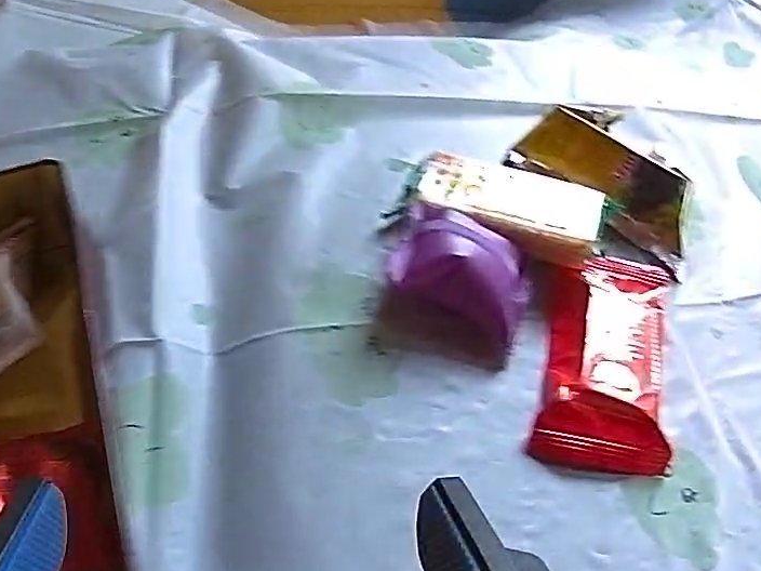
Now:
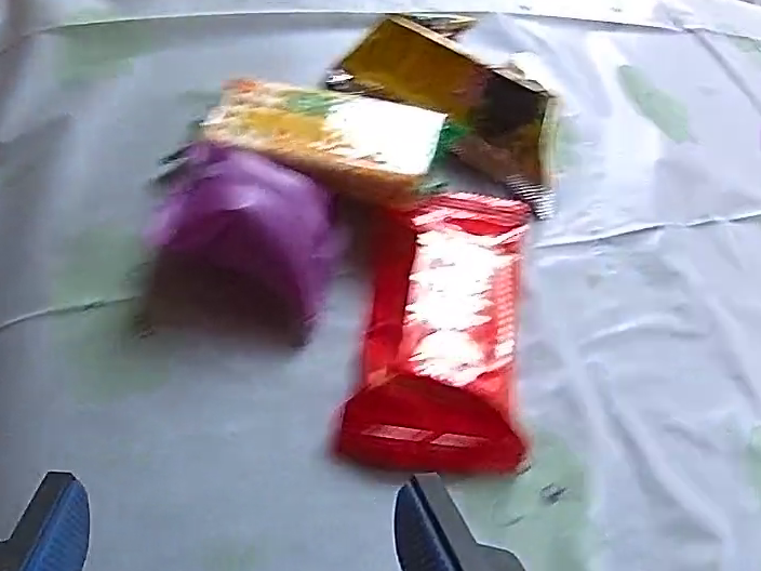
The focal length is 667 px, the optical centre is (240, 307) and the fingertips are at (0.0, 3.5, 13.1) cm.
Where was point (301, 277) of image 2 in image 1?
[503, 314]
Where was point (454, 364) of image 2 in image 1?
[620, 388]
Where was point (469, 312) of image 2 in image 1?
[629, 350]
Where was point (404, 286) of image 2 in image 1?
[580, 326]
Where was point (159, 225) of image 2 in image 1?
[389, 267]
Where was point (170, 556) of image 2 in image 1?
[400, 524]
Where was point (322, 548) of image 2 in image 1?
[520, 524]
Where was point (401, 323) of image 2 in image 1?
[580, 354]
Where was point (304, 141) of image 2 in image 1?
[500, 207]
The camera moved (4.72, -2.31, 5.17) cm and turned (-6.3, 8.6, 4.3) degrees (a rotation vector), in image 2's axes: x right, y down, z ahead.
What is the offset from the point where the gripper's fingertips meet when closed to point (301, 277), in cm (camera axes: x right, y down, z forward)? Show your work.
Same point in image 1: (503, 314)
Lens distortion: too large to triangulate
Estimated depth ~ 21.9 cm
Right of the camera = (x - centre x) * depth / focal length = (301 - 240) * 21.9 / 667 = 2.0 cm
Down from the camera = (y - centre y) * depth / focal length = (277 - 307) * 21.9 / 667 = -1.0 cm
Offset = (right, down, depth) - fingertips = (2.0, -1.0, 21.9) - (0.0, 3.5, 13.1) = (2.0, -4.5, 8.8) cm
If I closed now, would that point be between the fingertips? no
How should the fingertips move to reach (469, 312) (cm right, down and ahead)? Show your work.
Same point in image 1: (629, 350)
Lens distortion: noticeable, but triangulation still works here
Without the rotation = (629, 350) rotated by (6.3, -8.6, -4.3) degrees = (504, 252)
Parallax in y = 252 - 312 = -60 px
Pixels from centre = 252 - 307 = -55 px
Depth = (focal length * move down - pixels from centre * move ahead) / parallax = (667 * (-2.31) - (-55) * 5.17) / (-60) = (-1540.77 - (-284.35)) / (-60) = -1256.42 / (-60) = 20.9 cm
Right of the camera ~ 7.5 cm
Down from the camera ~ 0.2 cm
Offset = (right, down, depth) - fingertips = (7.5, 0.2, 20.9) - (0.0, 3.5, 13.1) = (7.5, -3.3, 7.8) cm
If I closed now, would that point be between the fingertips? no
